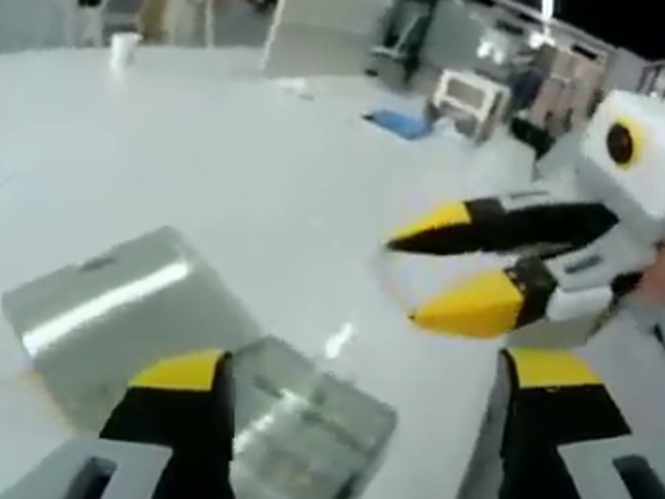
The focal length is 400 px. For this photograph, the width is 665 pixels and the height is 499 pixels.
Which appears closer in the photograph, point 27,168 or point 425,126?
point 27,168

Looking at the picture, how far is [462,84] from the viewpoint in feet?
4.003

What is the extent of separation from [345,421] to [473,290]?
0.136 metres

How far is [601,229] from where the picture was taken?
194mm

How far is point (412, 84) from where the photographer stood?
193.1 cm

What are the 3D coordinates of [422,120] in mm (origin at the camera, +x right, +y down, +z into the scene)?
(269, -383, 1155)

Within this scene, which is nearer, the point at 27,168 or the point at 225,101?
the point at 27,168

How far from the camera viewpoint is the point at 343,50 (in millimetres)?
1430

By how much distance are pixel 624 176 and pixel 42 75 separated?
0.980m

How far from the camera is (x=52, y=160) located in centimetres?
44.5

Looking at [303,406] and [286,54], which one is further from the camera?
[286,54]

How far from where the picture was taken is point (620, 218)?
185 mm

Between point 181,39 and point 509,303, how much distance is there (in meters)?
1.609

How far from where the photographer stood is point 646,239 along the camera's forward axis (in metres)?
0.167

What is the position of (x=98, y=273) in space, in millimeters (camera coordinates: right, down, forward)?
(-167, 23, 256)

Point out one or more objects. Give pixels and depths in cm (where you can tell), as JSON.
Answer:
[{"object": "clear fixture", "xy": [286, 454]}, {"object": "tilted pane", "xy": [122, 309], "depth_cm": 25.5}]

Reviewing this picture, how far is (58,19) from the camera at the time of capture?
0.789 m

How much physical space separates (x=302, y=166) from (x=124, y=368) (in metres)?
0.508
